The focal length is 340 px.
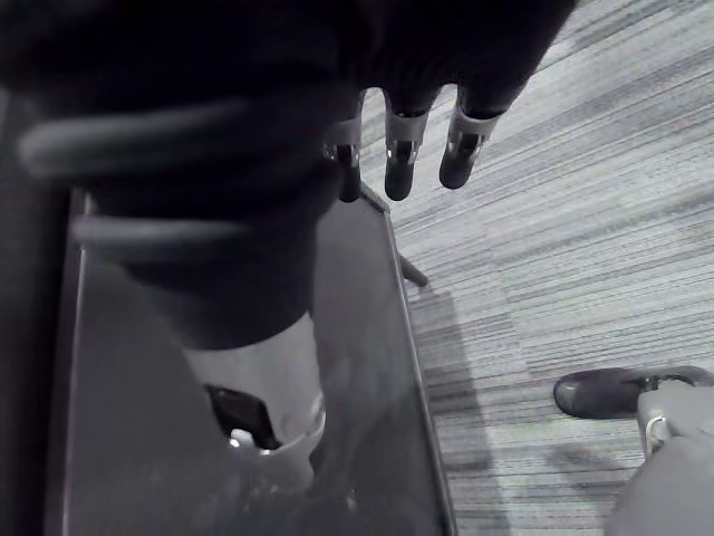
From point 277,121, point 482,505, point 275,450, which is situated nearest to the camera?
point 277,121

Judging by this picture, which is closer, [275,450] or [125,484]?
[275,450]

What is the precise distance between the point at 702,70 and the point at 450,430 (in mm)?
793

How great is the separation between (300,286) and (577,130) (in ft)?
2.64

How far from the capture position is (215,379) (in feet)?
0.22

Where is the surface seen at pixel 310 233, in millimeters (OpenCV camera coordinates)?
(-7, -9, 66)

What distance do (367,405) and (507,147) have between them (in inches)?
25.93

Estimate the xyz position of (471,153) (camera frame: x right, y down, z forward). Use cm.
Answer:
(5.2, -5.3, 14.2)

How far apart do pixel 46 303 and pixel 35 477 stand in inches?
2.36

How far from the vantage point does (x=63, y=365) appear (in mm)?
125

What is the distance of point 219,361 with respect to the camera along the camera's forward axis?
0.06 metres

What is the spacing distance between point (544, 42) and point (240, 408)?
0.315ft

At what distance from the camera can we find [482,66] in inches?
2.54

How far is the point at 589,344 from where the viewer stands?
57.4 cm

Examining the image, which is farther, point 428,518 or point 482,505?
point 482,505

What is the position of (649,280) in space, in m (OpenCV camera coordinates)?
(0.497, 0.000, 0.550)

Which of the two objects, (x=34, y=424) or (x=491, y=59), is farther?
(x=34, y=424)

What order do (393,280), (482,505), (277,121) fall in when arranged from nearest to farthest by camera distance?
(277,121), (393,280), (482,505)

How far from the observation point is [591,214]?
24.21 inches

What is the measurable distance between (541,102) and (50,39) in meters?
0.87

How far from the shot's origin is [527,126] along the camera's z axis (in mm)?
711

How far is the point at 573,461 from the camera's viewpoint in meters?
0.54

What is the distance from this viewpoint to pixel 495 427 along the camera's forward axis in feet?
2.01
